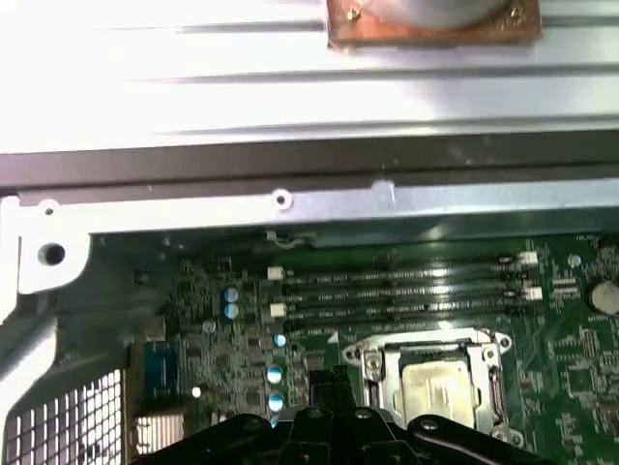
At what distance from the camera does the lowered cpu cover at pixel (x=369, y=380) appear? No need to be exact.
about 9 in
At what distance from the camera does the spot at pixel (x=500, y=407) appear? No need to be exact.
about 9 in
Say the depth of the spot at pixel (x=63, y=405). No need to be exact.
about 5 in
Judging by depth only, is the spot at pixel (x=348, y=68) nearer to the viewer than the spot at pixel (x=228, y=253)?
no
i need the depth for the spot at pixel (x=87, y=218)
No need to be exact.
about 3 in
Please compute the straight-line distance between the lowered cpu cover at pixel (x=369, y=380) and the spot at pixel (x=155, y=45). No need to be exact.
about 10 in
